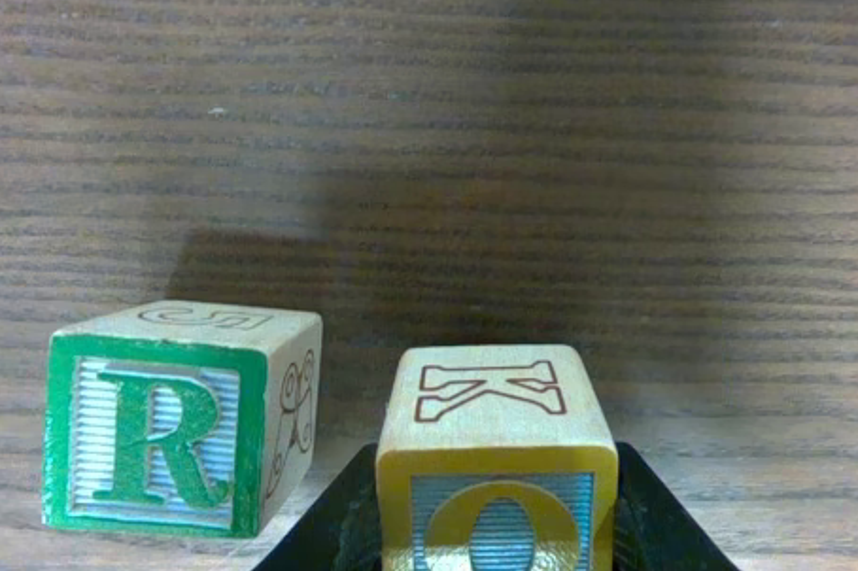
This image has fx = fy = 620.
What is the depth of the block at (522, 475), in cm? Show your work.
Physical size ≈ 2.9 cm
Edges: (377, 475), (617, 475)
Size in pixels = 617 − 377 = 240 px
Distance = focal length × physical size ÷ size in pixels = 620 × 2.9 ÷ 240 = 7.5 cm
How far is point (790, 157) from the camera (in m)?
0.112
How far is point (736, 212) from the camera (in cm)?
11.2
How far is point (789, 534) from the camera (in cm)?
11.7
